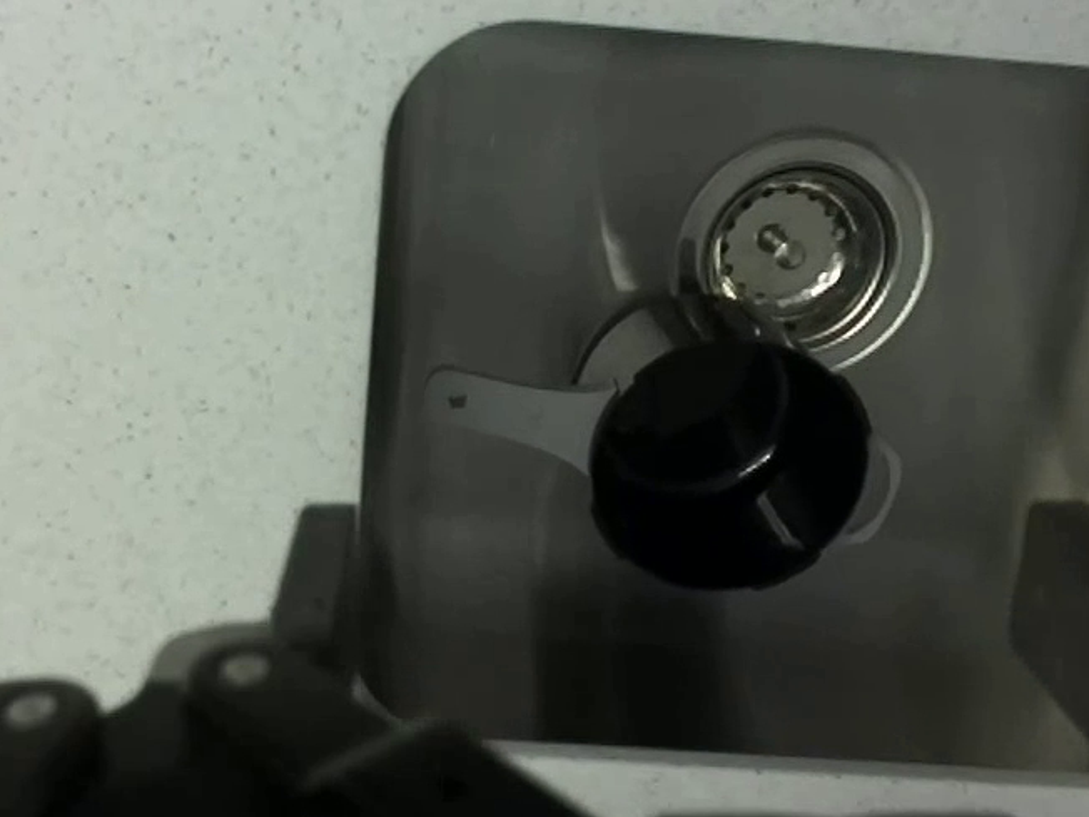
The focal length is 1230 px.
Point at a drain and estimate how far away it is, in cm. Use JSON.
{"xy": [809, 219], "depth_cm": 55.8}
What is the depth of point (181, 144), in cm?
37.5
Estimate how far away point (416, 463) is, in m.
0.563
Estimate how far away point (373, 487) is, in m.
0.553
